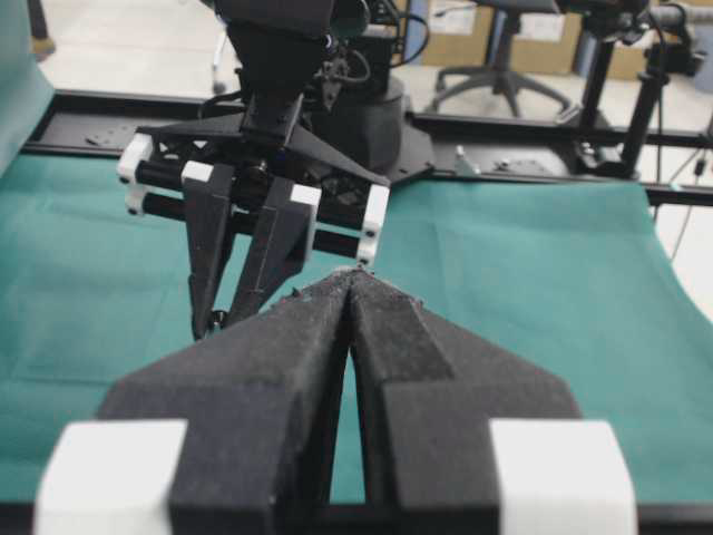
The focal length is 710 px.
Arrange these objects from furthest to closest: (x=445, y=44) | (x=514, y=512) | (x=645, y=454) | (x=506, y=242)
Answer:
(x=445, y=44) > (x=506, y=242) > (x=645, y=454) > (x=514, y=512)

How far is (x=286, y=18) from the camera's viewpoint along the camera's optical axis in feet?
1.017

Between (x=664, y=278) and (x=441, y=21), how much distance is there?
2.362 meters

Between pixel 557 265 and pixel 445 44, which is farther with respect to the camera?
pixel 445 44

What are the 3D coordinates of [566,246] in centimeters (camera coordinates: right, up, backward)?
(19.7, 1.4, -62.7)

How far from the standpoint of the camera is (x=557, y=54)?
296.1 centimetres

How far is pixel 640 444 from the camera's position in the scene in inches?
17.73

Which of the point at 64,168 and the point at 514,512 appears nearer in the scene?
the point at 514,512

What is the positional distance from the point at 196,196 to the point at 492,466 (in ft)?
0.923

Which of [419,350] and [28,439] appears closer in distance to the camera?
[419,350]

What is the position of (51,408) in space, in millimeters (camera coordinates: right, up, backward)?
(-181, -90, -439)

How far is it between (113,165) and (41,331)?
0.252 metres

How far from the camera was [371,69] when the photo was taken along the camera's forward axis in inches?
25.56

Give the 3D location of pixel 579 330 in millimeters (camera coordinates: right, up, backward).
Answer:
(178, -51, -534)

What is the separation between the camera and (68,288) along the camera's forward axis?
53.7 cm

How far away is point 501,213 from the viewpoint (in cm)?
66.3

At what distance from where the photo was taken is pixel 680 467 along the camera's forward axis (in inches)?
17.24

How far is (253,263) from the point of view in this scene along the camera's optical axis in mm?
304

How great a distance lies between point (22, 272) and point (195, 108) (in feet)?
1.049

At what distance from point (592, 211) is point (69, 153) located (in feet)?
1.685

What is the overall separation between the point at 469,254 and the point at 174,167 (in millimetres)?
329

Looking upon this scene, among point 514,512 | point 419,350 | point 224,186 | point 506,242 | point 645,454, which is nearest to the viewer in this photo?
point 514,512

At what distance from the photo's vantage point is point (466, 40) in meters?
2.771
